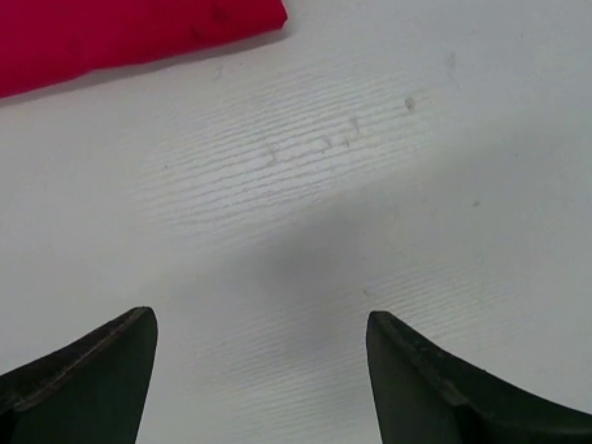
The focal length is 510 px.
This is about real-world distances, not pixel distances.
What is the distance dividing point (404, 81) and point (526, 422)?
227 millimetres

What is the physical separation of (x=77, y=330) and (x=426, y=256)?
7.95 inches

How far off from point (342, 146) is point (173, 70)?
0.098 meters

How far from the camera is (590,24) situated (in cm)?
26.4

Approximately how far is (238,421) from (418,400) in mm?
214

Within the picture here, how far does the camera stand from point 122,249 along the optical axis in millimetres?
281

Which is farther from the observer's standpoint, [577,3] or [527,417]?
[577,3]

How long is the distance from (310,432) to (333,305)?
7.6cm

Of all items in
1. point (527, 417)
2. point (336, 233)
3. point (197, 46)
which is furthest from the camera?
point (336, 233)

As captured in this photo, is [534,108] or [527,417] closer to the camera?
[527,417]

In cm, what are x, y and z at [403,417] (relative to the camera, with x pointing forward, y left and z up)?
(10.5, -2.3, -4.2)

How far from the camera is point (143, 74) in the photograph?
0.902 feet

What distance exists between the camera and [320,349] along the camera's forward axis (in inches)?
11.02

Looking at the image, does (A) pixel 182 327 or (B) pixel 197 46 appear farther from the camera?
(A) pixel 182 327

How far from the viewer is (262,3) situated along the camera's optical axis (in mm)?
246

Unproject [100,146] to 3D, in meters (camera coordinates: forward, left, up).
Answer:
(0.278, 0.107, 0.041)

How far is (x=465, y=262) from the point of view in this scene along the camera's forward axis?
0.898ft

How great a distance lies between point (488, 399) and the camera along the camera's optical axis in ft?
0.259

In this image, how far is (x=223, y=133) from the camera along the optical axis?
0.275m

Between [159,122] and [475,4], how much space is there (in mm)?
174

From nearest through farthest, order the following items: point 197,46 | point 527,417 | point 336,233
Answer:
point 527,417
point 197,46
point 336,233

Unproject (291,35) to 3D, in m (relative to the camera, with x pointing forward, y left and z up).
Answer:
(0.271, 0.003, 0.096)

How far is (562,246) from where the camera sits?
271mm
